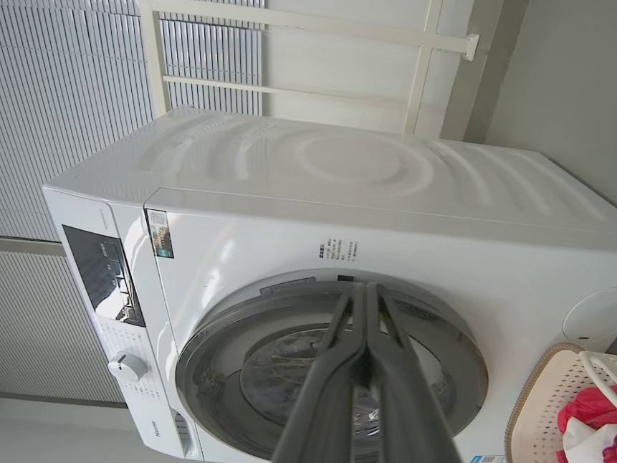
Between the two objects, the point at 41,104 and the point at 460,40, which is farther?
the point at 41,104

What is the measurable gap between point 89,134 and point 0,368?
5.264 ft

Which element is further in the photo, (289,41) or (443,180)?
(289,41)

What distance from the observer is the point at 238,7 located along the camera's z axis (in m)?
1.138

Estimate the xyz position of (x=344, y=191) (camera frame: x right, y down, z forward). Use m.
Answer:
(0.051, -0.056, 0.508)

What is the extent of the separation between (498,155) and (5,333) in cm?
251.8

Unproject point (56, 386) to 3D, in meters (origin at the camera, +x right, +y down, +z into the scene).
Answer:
(-1.494, 0.926, 2.179)

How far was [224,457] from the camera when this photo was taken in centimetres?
64.7

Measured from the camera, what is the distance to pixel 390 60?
1267 mm

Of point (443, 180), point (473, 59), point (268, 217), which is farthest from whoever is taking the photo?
point (473, 59)

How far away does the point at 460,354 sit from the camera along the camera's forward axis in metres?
0.460

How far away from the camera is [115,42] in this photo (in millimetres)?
1386

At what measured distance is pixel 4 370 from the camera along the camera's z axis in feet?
7.043

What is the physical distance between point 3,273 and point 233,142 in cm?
183.1

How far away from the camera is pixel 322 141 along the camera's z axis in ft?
2.332

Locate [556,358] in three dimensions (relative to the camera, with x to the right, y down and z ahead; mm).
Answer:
(380, 193, 481)

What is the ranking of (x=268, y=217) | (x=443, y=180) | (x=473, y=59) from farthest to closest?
(x=473, y=59) → (x=443, y=180) → (x=268, y=217)

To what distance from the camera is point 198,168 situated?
54.2cm

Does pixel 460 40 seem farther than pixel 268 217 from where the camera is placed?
Yes

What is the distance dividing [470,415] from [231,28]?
1.346 m

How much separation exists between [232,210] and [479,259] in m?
0.314

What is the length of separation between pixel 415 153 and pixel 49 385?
2.539m

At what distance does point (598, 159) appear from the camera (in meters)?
0.611
